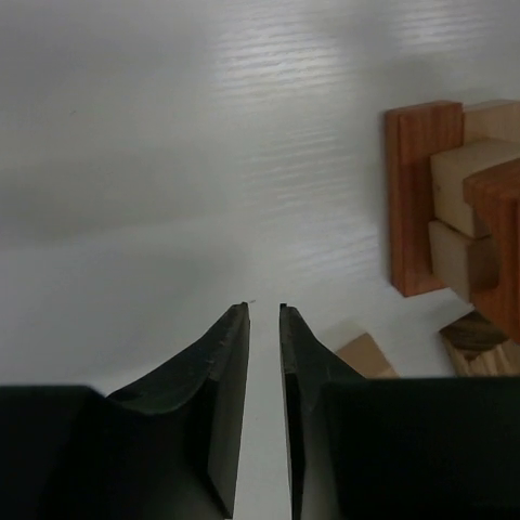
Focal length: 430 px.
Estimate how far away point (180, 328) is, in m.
0.207
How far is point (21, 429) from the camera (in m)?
0.032
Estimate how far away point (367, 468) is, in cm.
3.0
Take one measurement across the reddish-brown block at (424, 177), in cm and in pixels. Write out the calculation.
Actual span ~ 8.9 cm
Opposite edges: (424, 104), (424, 293)
Apparent span = 293 - 104 = 189 px
